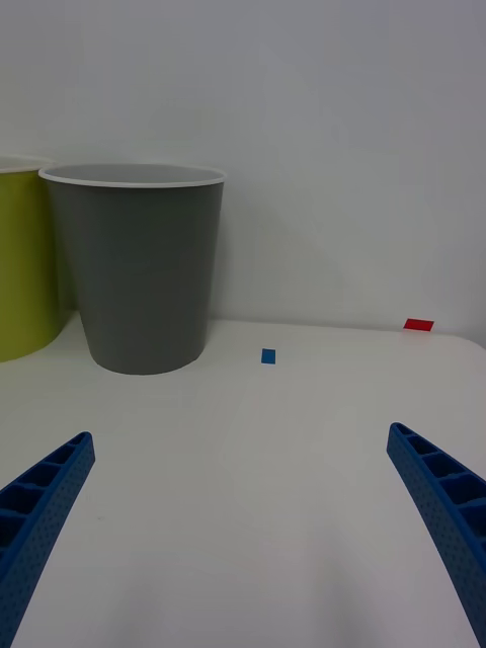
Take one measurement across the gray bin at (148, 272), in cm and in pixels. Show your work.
True size ≈ 28.4 cm
Edge pixels: (127, 373), (132, 164)
Apparent size = √((132 − 127)² + (373 − 164)²) = 209 px
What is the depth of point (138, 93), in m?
0.508
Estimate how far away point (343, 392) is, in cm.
48.3
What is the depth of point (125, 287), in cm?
42.9
